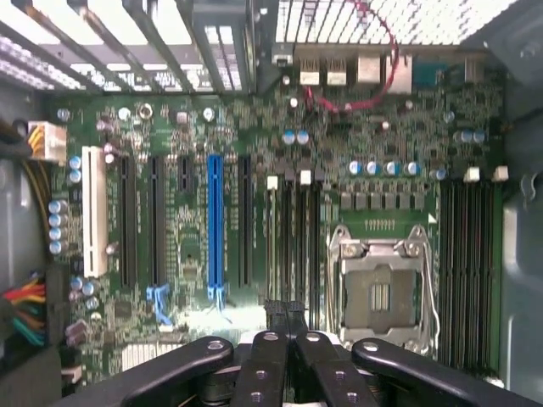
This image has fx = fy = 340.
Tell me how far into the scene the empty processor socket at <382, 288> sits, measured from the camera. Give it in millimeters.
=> 238 mm.
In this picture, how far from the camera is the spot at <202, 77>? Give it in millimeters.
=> 201 mm.
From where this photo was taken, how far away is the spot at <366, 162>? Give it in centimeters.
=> 23.7 cm.
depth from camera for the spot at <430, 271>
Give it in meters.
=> 0.241 m.
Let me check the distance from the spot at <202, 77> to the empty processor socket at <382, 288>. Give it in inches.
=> 7.3 in.
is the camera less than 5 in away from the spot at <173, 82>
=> No.
